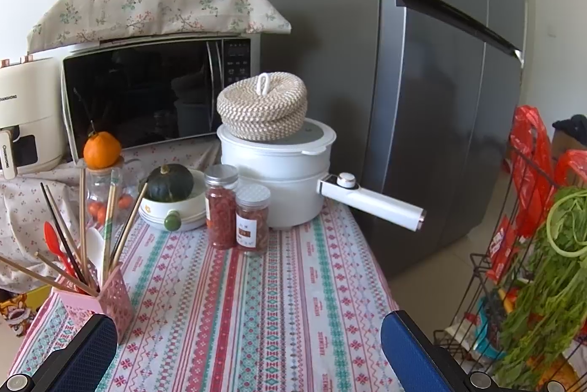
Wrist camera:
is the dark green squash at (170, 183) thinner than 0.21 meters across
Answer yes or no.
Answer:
yes
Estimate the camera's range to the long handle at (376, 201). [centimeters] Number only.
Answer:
53.0
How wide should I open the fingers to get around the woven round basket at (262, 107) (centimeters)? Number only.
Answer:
16.2
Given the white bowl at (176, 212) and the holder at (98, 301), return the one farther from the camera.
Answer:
white bowl
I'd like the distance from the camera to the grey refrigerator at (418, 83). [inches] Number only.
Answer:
22.3
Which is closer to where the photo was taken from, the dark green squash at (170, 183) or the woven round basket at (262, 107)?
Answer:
woven round basket
